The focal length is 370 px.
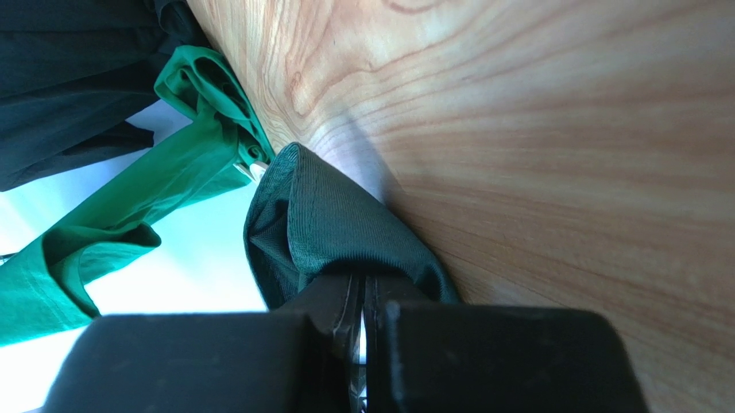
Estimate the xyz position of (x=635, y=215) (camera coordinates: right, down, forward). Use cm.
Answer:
(3.2, 0.1, 4.3)

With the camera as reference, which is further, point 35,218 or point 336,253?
point 35,218

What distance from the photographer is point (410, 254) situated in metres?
0.107

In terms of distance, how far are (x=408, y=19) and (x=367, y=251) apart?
6.3 cm

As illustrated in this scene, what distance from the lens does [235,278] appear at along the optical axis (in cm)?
76.7

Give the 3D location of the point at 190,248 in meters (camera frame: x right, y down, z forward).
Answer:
(-0.338, 0.085, 0.724)

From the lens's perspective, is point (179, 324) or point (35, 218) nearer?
point (179, 324)

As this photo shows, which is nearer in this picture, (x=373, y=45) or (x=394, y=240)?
(x=373, y=45)

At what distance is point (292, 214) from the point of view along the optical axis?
4.28 inches

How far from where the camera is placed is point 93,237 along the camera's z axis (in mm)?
311

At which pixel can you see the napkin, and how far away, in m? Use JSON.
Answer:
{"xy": [345, 224], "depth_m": 0.108}

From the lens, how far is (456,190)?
0.258 ft

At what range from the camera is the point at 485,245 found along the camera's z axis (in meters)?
0.082

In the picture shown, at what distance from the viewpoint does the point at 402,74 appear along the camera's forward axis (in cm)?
7.2

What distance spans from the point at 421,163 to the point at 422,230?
33mm

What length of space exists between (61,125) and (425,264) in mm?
584

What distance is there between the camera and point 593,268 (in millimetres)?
54

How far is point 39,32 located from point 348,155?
1.048ft
